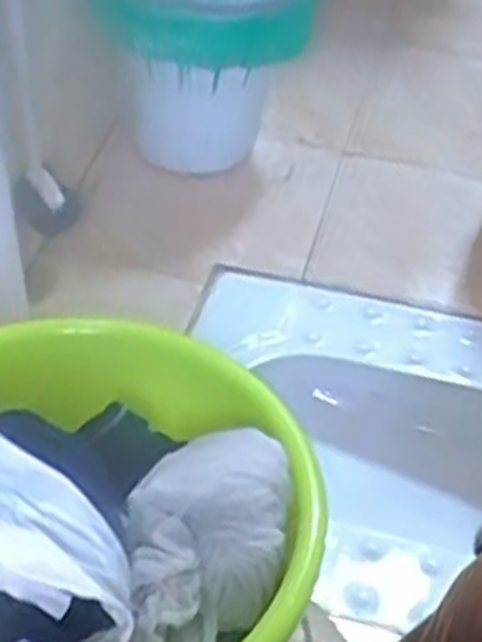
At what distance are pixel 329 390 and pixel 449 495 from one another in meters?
0.184

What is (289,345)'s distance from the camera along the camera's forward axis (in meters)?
1.129

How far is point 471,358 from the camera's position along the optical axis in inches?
44.62

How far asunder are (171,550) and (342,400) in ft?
1.883

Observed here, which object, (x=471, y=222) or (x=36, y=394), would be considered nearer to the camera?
(x=36, y=394)

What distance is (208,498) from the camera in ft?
1.970

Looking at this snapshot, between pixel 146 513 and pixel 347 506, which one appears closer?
pixel 146 513

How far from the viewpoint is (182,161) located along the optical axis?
1.246m

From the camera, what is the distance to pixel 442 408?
1.109 metres

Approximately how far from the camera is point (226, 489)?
1.977 ft

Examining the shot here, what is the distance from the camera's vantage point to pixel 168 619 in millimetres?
558

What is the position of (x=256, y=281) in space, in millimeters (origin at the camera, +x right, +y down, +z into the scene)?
(18, -46, 1173)

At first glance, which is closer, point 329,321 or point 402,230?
point 329,321

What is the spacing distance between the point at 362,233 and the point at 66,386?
0.626 meters

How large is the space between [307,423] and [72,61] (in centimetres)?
49.9

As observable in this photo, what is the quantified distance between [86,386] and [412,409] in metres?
0.517

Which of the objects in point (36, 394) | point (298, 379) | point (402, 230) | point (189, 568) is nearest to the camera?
point (189, 568)

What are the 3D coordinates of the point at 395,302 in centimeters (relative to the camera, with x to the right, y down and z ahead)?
(18.4, -2.1, 118.4)

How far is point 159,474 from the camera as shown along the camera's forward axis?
60.8 cm

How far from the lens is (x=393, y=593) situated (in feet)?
3.008

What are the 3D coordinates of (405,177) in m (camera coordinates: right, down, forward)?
(0.213, -0.186, 1.307)

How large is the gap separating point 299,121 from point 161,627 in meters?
0.938

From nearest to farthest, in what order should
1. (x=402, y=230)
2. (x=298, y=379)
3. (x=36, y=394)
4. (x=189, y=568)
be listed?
(x=189, y=568), (x=36, y=394), (x=298, y=379), (x=402, y=230)
